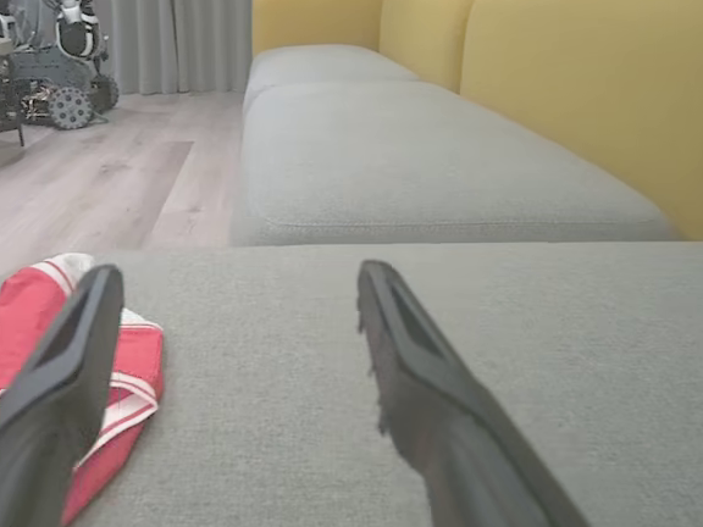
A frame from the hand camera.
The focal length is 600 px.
- the point at (494, 48) camera distance: 5 feet.
- foreground pick, the point at (649, 293) vs the point at (697, 131): The point at (649, 293).
- camera-to-point at (618, 35) distance: 3 feet.
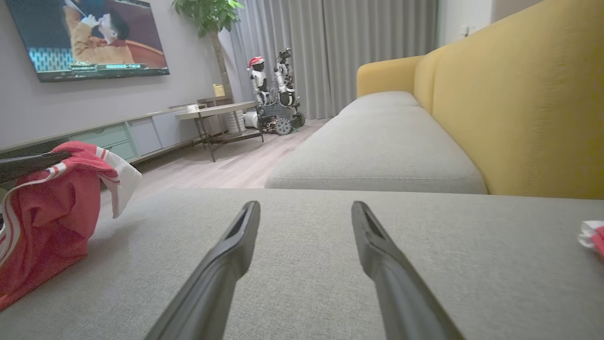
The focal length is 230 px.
- the point at (181, 22) camera distance: 9 feet.
- foreground pick, the point at (200, 128) vs the point at (448, 102): The point at (448, 102).
- camera-to-point at (171, 126) distance: 8 feet.
